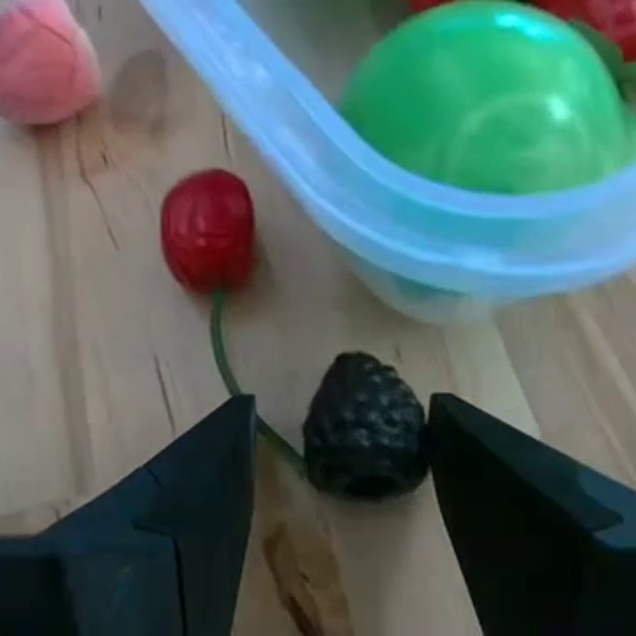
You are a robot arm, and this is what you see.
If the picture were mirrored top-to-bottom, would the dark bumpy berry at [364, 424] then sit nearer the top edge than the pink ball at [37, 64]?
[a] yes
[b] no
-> a
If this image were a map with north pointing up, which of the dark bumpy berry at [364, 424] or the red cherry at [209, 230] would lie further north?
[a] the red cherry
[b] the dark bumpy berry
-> a
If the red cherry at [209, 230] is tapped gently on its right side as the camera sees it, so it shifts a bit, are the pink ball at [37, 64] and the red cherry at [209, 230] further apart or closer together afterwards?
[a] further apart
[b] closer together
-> b
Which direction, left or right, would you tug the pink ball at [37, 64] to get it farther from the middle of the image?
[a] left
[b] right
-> a
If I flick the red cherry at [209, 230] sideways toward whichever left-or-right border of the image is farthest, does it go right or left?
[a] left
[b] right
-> b
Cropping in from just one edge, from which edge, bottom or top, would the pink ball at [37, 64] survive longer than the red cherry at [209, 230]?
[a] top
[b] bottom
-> b
